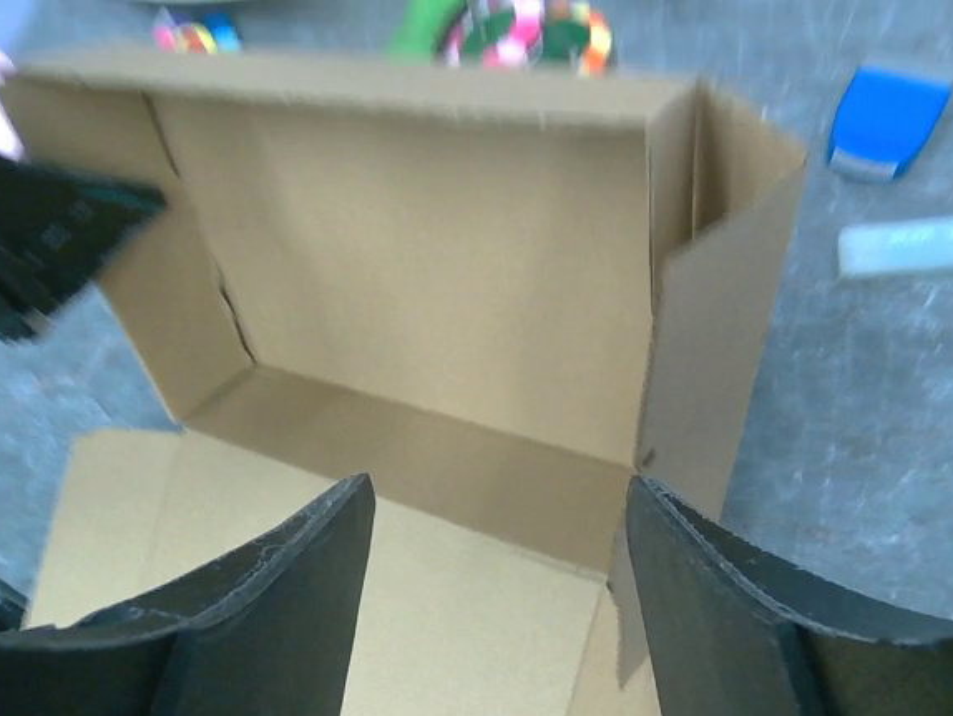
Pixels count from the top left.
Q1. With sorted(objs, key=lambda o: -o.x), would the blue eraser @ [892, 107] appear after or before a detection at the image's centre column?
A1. Before.

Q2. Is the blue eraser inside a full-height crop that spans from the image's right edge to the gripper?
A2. Yes.

